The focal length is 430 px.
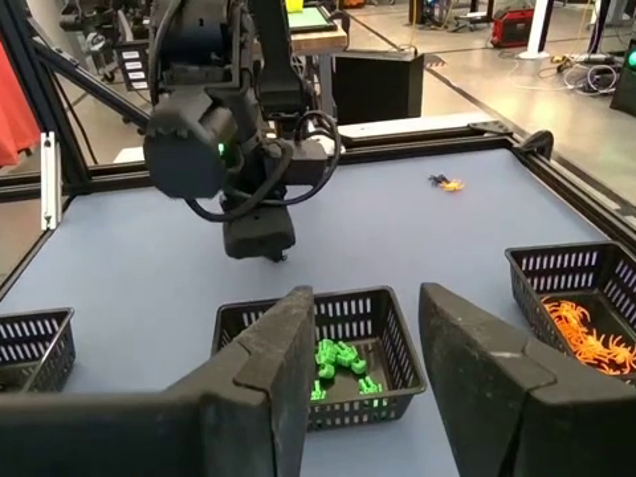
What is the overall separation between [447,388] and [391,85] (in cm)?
266.8

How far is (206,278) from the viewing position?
501mm

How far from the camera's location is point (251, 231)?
38.6 centimetres

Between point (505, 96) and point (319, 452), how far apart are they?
3.861m

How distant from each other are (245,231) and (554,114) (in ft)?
11.317

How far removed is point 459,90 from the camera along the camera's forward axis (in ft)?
12.115

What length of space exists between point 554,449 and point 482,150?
0.751 m

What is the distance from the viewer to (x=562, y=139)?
109.52 inches

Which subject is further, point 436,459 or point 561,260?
point 561,260

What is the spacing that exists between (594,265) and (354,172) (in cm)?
37.8

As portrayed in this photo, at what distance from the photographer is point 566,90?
356.8 cm

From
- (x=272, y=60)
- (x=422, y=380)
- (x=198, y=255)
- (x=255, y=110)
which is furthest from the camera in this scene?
(x=272, y=60)

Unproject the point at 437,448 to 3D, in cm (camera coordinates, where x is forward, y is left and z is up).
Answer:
(31.4, -8.8, -15.4)

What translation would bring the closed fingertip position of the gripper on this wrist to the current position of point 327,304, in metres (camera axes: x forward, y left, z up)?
(0.276, 0.003, -0.040)

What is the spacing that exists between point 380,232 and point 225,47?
304 millimetres

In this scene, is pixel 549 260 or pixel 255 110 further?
pixel 549 260

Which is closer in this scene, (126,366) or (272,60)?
(126,366)

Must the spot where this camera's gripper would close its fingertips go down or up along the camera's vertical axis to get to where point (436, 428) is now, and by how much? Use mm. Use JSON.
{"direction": "down", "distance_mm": 127}

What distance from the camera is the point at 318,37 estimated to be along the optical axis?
1790mm

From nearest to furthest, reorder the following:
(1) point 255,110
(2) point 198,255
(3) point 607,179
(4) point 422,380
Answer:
(4) point 422,380 < (1) point 255,110 < (2) point 198,255 < (3) point 607,179

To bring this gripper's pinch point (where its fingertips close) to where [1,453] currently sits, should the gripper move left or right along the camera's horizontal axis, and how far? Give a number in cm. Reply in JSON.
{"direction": "left", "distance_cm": 3.8}

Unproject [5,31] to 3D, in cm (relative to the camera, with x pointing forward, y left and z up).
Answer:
(57.2, 41.6, 27.6)

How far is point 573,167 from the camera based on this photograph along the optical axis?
2.464 metres

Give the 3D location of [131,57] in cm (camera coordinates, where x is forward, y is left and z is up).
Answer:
(188.3, 81.6, 79.4)

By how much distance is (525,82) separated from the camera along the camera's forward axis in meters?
3.844

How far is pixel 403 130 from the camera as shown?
811 mm

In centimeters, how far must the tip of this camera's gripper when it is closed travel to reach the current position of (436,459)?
25.4
